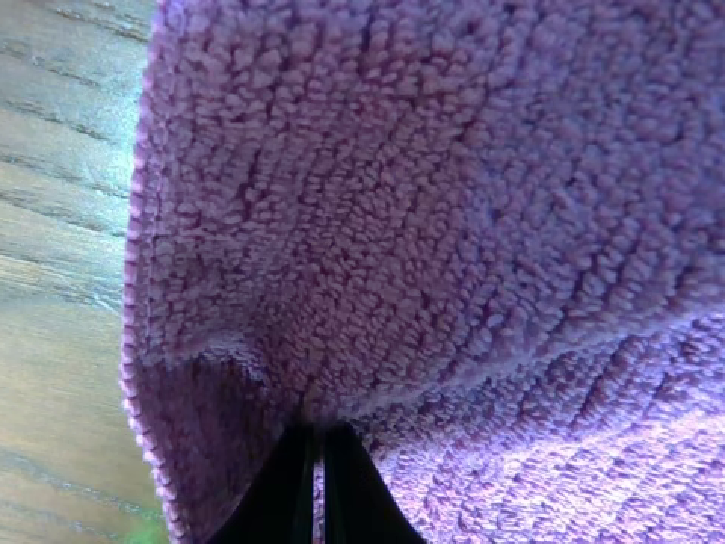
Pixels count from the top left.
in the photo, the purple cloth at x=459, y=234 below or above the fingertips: above
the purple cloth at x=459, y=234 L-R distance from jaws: right: 2.0 cm
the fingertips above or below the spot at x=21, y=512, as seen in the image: above
